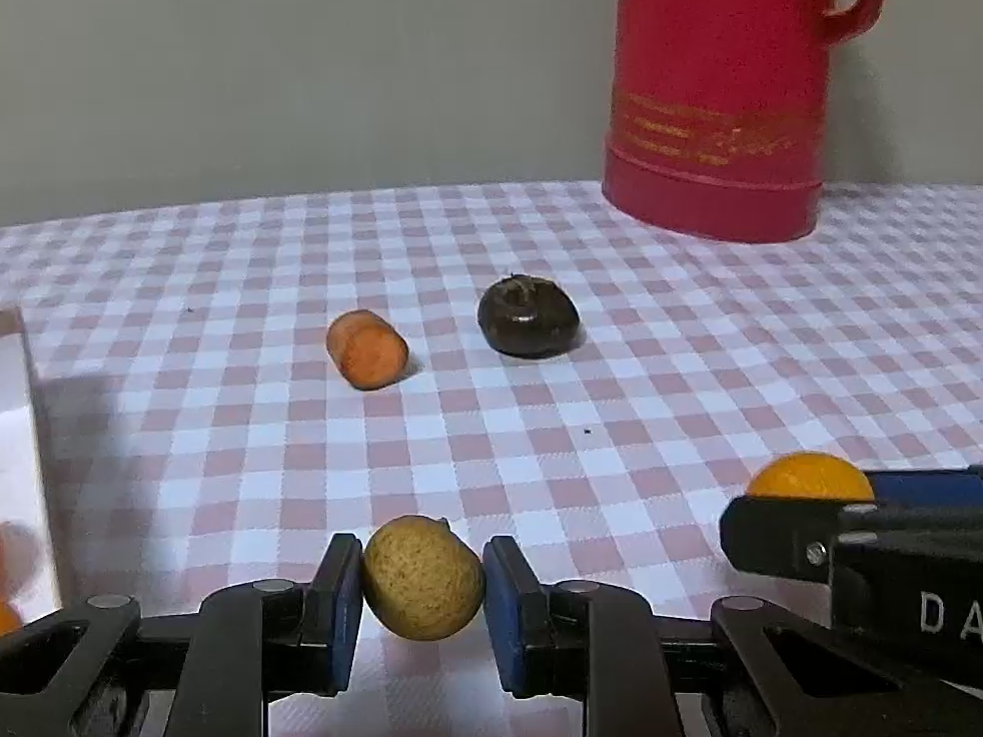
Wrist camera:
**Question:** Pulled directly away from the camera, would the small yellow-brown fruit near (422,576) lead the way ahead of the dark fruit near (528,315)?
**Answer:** no

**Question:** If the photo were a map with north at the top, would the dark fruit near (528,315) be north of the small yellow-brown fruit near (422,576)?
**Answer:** yes

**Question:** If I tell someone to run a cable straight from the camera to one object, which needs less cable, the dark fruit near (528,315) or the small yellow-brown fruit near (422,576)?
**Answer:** the small yellow-brown fruit

